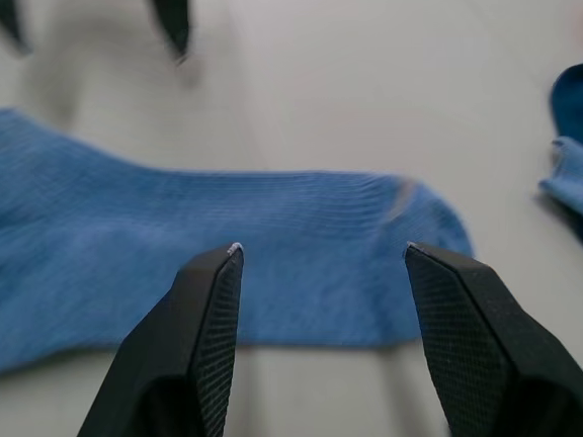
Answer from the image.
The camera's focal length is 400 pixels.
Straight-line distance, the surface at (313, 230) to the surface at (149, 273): 2.5 inches.
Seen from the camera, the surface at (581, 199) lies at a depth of 7.8 inches.
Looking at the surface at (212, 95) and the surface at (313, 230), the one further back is the surface at (212, 95).
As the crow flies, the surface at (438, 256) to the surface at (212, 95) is 6.2 inches.
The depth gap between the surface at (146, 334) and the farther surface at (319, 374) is 2.5 inches.
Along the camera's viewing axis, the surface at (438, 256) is 3.4 inches out.
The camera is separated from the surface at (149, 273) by 5.2 inches.
